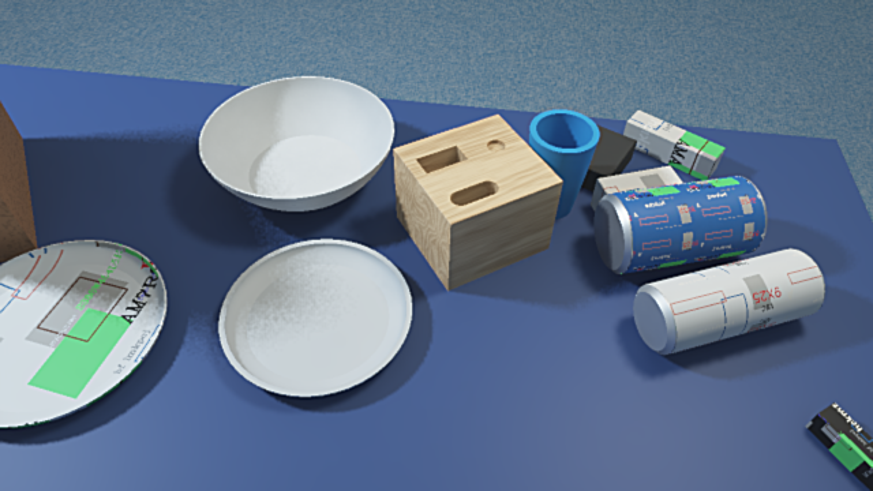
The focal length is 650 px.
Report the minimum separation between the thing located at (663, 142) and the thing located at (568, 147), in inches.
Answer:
approximately 3.8 inches
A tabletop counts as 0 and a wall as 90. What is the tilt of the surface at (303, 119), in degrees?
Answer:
approximately 48 deg
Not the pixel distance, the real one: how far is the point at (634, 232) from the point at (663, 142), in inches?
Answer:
approximately 6.7 inches
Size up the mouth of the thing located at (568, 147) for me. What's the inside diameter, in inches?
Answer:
approximately 1.9 inches
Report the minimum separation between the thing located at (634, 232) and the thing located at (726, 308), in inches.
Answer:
approximately 0.5 inches
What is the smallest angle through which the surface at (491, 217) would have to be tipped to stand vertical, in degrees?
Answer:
approximately 1 deg
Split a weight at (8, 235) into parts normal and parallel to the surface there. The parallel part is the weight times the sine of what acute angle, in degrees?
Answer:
approximately 90 deg
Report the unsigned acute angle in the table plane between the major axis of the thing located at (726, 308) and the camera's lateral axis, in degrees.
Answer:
approximately 17 deg
